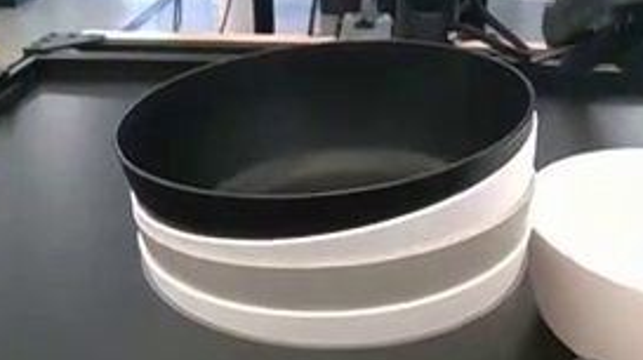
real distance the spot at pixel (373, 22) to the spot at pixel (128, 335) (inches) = 22.8
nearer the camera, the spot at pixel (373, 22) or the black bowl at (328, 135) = black bowl at (328, 135)
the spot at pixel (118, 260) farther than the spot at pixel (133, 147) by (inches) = 4.9
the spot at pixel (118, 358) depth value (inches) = 13.6
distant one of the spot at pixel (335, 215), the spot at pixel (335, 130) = spot at pixel (335, 130)
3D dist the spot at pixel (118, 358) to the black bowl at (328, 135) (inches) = 5.8
